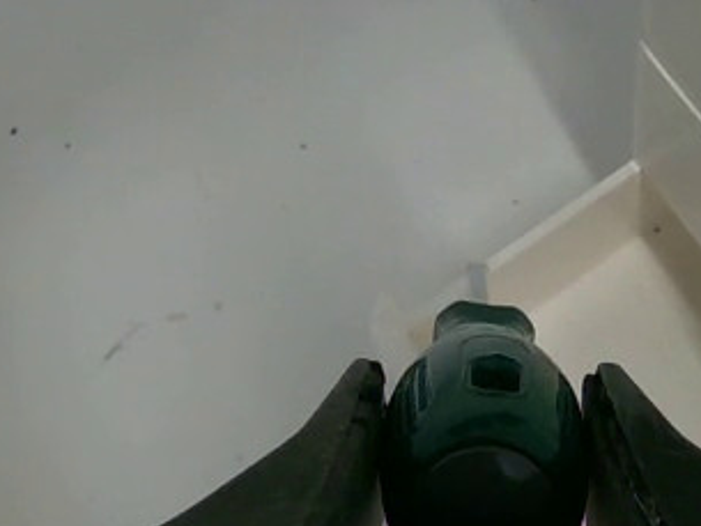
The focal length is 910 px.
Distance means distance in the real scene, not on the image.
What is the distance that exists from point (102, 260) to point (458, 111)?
195 millimetres

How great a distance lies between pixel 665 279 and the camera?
39.8 centimetres

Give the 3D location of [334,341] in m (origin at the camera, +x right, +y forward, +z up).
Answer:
(-0.006, 0.431, -0.036)

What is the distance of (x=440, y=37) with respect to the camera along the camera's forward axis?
1.587 ft

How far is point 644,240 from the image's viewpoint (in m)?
0.407

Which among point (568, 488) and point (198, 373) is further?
point (198, 373)

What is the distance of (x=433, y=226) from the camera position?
0.442 meters

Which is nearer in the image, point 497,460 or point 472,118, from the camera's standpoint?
point 497,460

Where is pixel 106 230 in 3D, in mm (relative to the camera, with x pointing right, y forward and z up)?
(-122, 487, 17)

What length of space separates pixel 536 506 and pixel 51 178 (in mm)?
439

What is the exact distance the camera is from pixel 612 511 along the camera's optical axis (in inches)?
4.16

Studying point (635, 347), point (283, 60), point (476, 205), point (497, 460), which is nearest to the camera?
point (497, 460)

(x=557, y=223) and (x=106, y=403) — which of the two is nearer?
(x=557, y=223)

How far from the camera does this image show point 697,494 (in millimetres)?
86

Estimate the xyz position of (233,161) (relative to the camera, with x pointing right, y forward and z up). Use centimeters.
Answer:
(-5.9, 48.5, 5.3)

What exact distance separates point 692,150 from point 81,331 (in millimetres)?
311

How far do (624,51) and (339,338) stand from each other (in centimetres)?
20.7

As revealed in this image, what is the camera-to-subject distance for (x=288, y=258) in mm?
455

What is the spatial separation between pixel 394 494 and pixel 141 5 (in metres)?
0.473

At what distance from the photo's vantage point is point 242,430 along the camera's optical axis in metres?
0.426

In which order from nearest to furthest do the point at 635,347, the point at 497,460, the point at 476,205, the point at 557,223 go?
the point at 497,460 < the point at 557,223 < the point at 635,347 < the point at 476,205

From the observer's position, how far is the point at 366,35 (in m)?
0.495

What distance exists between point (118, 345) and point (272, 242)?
0.289 ft
